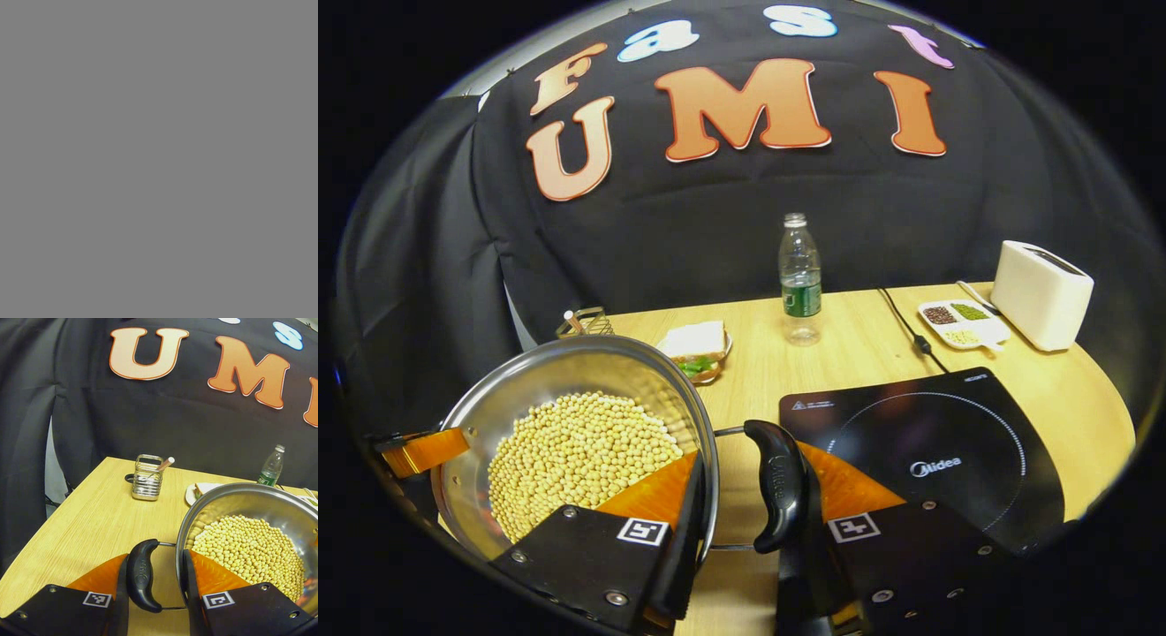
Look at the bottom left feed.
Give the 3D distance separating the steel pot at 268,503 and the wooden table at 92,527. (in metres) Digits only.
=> 0.345
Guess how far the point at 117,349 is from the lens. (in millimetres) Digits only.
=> 499
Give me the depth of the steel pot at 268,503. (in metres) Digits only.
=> 0.254
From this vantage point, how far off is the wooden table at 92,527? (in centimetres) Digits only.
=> 32.2
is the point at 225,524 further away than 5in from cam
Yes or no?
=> Yes
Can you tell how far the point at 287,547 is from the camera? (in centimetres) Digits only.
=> 20.0
